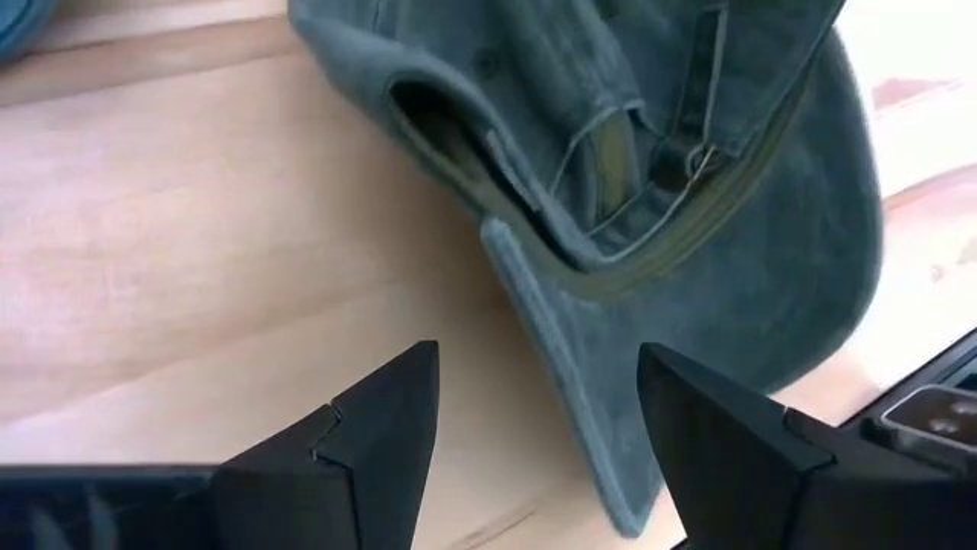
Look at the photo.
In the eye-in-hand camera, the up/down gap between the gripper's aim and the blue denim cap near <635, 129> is five centimetres up.
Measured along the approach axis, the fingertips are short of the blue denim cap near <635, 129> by nine centimetres.
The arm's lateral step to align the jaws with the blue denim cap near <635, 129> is four centimetres right.
